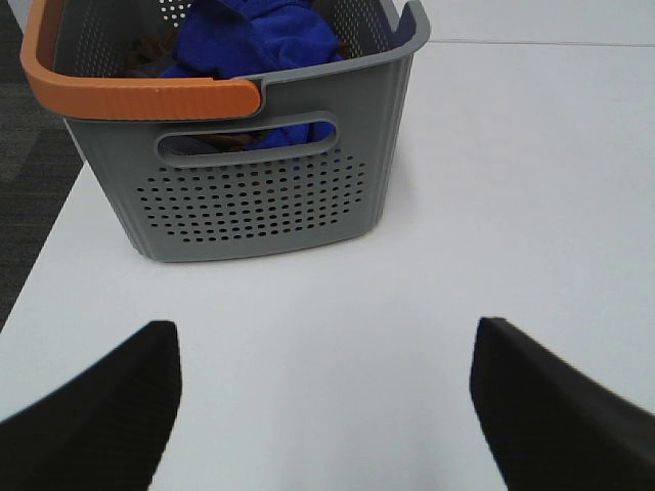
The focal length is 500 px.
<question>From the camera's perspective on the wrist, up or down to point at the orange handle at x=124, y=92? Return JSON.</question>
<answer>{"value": "up"}</answer>
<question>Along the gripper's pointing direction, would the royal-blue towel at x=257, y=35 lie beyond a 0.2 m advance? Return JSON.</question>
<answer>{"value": true}</answer>
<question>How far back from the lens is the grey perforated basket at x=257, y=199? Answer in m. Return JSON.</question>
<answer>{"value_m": 0.385}</answer>
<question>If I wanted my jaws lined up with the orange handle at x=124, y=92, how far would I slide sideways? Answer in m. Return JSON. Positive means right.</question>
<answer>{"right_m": -0.112}</answer>
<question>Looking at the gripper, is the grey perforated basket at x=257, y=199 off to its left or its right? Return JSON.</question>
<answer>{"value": "left"}</answer>
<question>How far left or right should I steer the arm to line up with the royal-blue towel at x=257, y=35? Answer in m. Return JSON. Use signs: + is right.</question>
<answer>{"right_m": -0.057}</answer>
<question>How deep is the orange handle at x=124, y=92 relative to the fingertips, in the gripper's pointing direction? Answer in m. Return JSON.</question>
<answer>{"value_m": 0.198}</answer>
